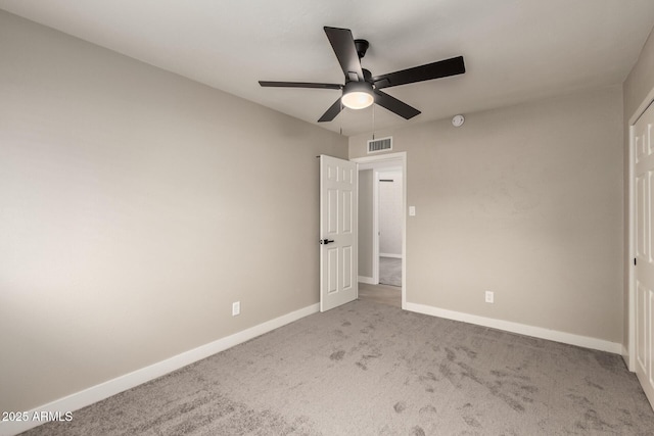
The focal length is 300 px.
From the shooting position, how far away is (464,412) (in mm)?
2002

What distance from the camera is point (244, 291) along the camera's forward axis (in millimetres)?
3199

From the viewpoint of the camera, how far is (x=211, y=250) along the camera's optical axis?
289cm

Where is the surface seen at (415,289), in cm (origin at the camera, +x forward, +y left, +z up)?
(407, -118, -95)

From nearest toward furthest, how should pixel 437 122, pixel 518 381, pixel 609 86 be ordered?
pixel 518 381 < pixel 609 86 < pixel 437 122

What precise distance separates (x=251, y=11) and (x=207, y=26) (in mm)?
349

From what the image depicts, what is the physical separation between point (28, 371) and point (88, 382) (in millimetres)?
363

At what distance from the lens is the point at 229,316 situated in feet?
10.00

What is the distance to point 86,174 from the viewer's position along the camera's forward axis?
213 centimetres

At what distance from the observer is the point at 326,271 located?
409 cm

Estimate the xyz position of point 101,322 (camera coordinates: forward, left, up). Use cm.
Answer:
(220, 162, -75)

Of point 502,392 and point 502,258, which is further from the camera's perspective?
point 502,258

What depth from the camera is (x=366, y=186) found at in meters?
6.08

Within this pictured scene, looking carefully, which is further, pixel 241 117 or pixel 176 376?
pixel 241 117

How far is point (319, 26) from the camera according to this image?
6.40ft

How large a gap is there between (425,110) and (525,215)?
159 cm

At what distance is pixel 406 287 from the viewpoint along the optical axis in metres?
4.12

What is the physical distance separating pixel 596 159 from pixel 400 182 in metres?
6.13

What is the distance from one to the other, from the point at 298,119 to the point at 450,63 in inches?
93.4

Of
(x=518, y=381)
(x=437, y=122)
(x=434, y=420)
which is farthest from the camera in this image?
(x=437, y=122)

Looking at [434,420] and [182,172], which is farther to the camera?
[182,172]

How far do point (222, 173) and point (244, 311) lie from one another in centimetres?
145

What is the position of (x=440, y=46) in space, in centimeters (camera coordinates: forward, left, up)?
(218, -82, 123)
